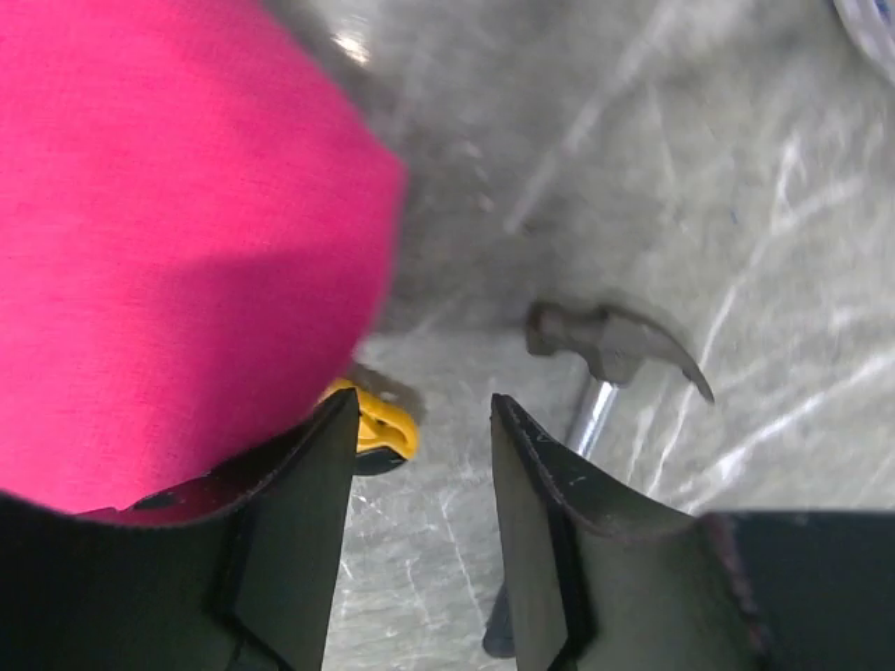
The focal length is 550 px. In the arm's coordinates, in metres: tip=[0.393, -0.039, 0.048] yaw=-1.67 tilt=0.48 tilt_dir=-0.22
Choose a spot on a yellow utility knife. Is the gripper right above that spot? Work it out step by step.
Yellow utility knife: pixel (386, 436)
Spot straight below the gripper: (422, 348)
Offset right in the picture: about -0.012 m
Offset up in the picture: about -0.026 m
Picture right, in the arm's axes = (cos(yaw), sin(yaw)) = (cos(-1.67), sin(-1.67)) = (-0.099, -0.995)
Picture up, in the arm's axes = (-sin(yaw), cos(yaw)) = (0.995, -0.099)
Move = offset right * picture right + offset up * picture up = -0.012 * (-0.099, -0.995) + (-0.026) * (0.995, -0.099) = (-0.025, 0.015) m
New position = tip + move = (0.393, -0.039) + (-0.025, 0.015) = (0.368, -0.024) m
Distance to move = sqrt((-0.025)^2 + 0.015^2) = 0.029 m
Lined up (within 0.02 m)? 0.029 >= 0.02, so no
